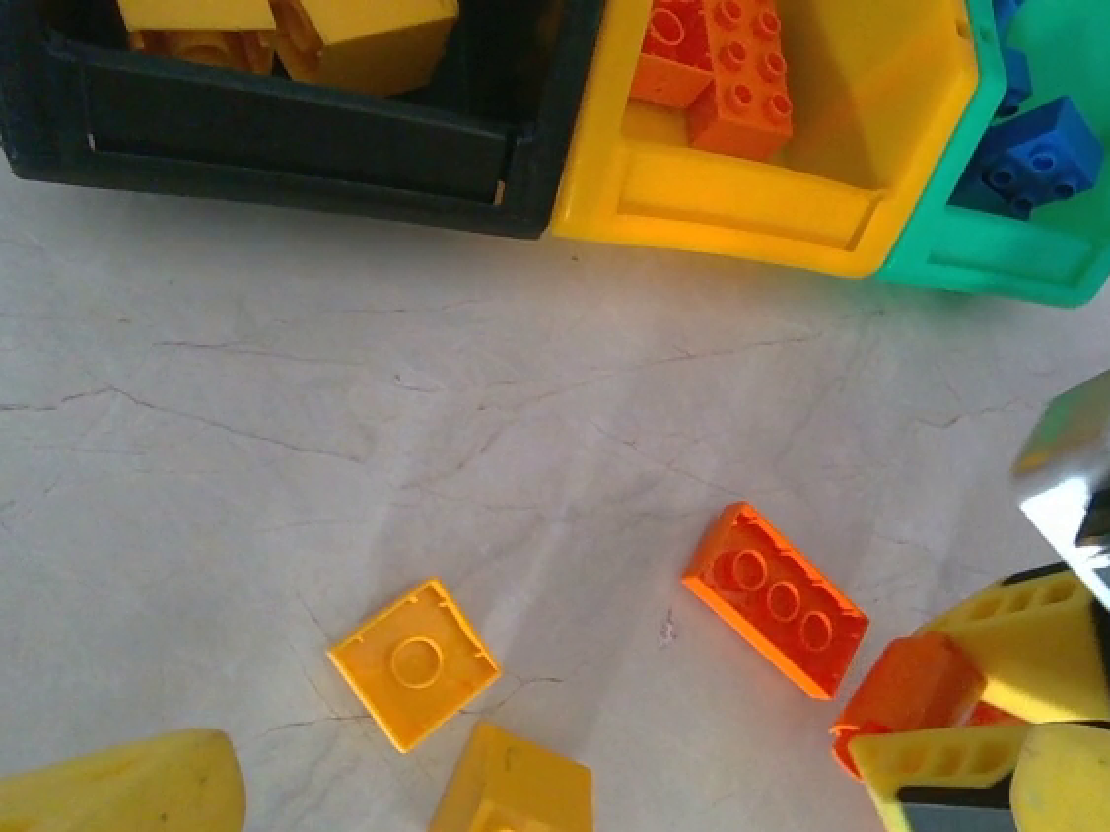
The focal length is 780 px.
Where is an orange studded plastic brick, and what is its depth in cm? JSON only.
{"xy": [415, 661], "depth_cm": 19.4}
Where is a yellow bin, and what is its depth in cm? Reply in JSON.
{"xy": [882, 69], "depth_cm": 24.8}
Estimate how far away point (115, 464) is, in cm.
18.2
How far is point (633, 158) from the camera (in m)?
0.207
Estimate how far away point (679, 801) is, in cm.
23.3
